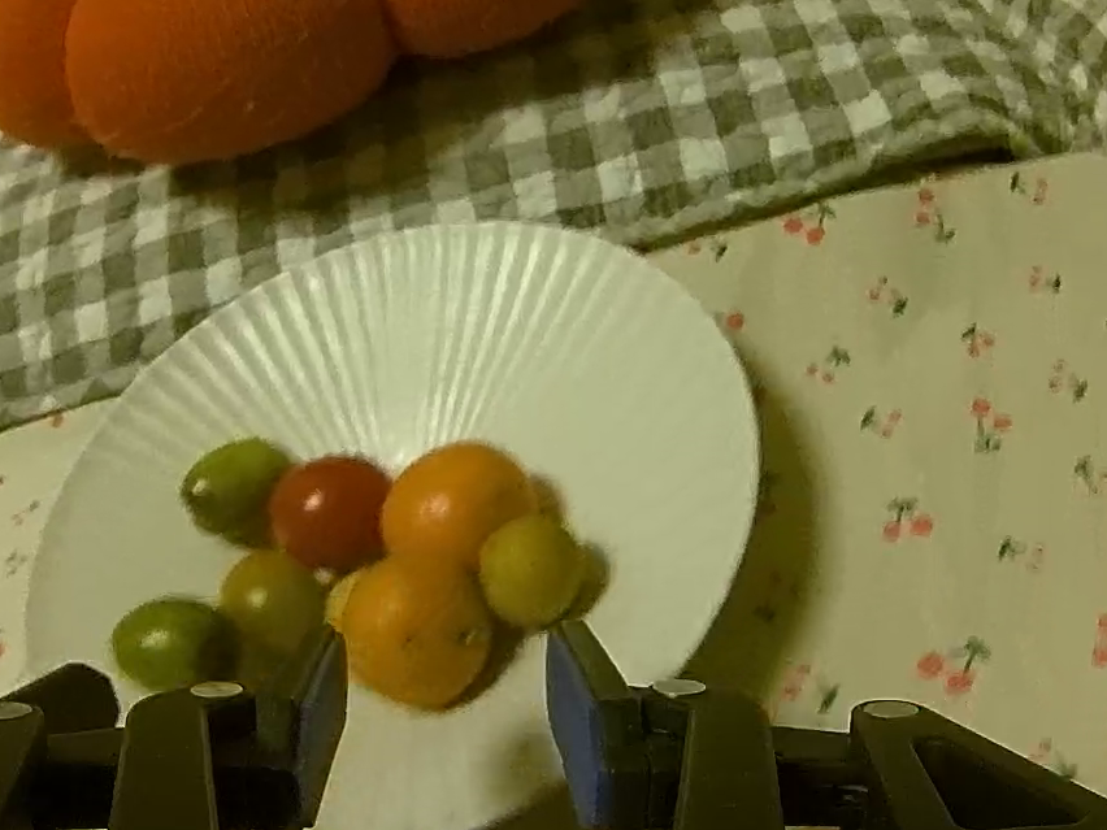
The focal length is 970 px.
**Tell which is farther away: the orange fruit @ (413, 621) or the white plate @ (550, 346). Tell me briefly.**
It's the white plate.

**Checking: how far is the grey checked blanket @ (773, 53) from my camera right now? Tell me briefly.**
Looks like 0.33 meters.

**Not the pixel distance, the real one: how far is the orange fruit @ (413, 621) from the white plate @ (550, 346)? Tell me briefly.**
Straight line: 0.11 meters.

